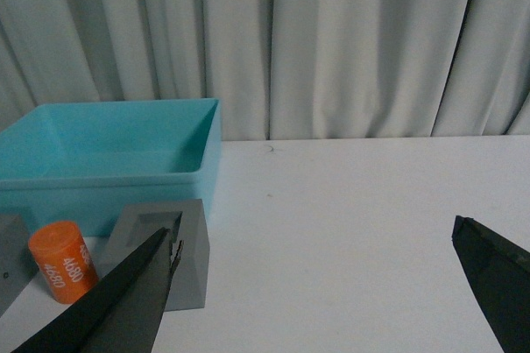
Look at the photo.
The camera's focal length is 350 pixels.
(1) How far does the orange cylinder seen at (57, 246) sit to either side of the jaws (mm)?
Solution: left by 223
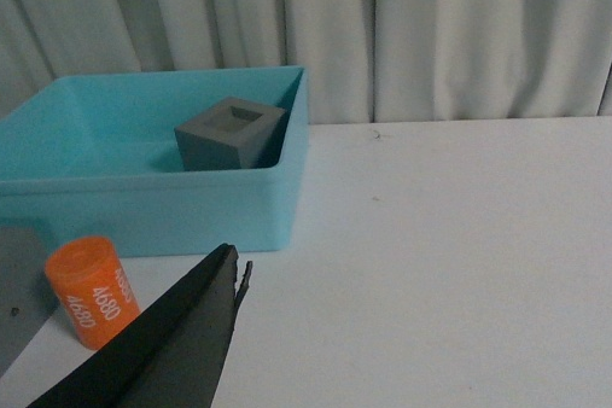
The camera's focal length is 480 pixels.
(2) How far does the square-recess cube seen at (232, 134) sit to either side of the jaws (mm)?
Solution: left by 158
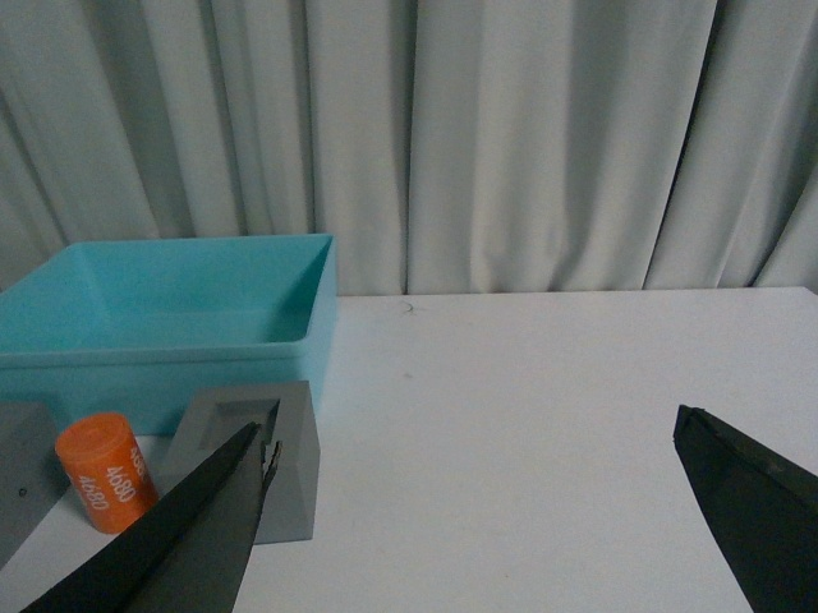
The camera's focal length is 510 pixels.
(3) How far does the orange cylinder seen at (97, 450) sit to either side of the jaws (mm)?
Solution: left by 223
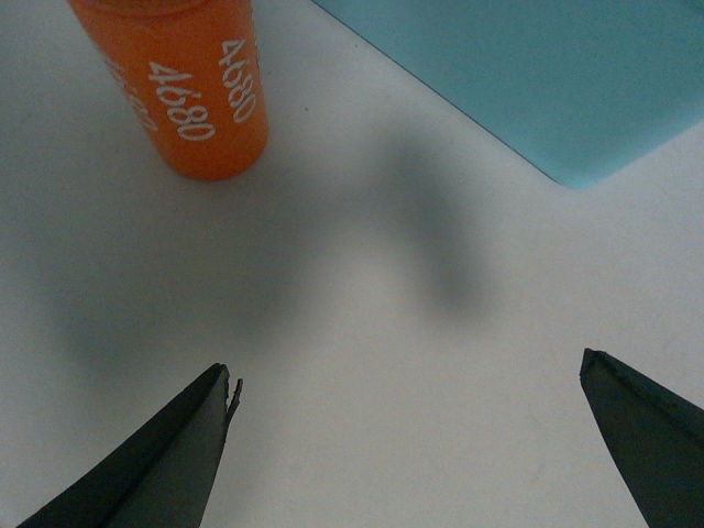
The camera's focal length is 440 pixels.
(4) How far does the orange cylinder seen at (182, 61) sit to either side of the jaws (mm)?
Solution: left by 53
